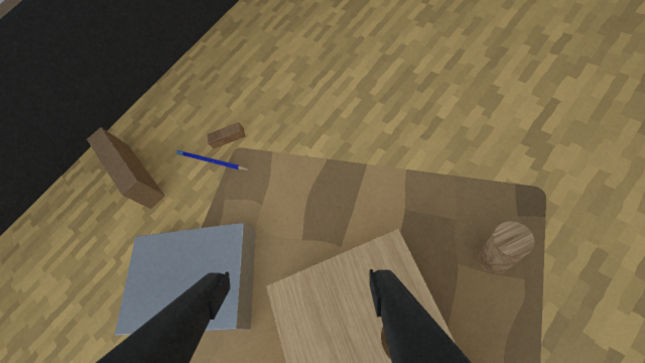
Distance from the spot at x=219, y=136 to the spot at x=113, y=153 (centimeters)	14.9 cm
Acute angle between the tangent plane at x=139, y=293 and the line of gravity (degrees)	90°
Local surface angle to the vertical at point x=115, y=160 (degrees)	89°
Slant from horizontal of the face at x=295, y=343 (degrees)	0°
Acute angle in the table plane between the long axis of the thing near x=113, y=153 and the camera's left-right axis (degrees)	47°
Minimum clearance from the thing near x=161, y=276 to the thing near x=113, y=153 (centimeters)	5.4 cm
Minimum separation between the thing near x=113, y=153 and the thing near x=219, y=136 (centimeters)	9.8 cm
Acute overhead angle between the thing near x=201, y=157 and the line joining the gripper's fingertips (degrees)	21°
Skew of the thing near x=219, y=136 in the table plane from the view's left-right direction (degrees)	15°
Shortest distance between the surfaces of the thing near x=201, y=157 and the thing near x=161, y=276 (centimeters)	8.9 cm
